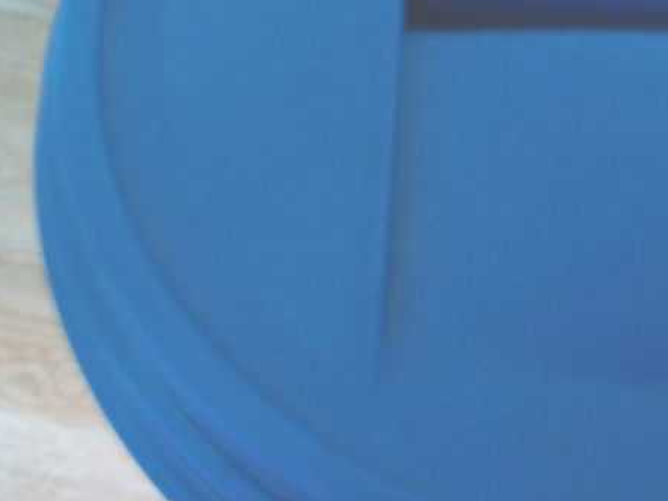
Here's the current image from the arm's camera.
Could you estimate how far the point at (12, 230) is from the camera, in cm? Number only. 32.8
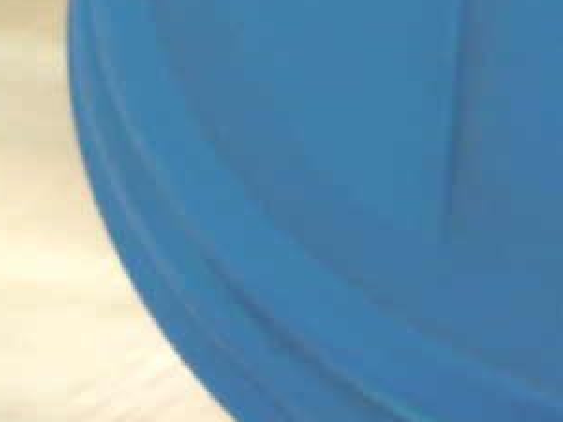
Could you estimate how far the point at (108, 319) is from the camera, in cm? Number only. 44.2
